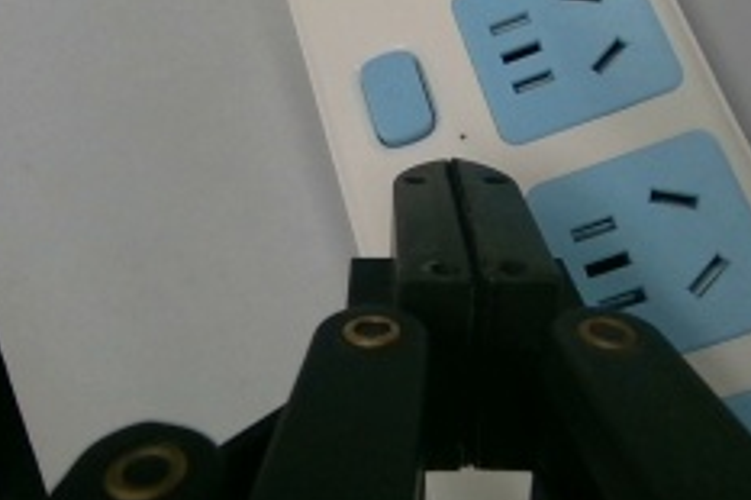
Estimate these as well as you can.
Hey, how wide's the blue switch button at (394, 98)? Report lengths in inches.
0.5 inches
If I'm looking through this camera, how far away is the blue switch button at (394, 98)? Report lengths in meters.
0.135 meters
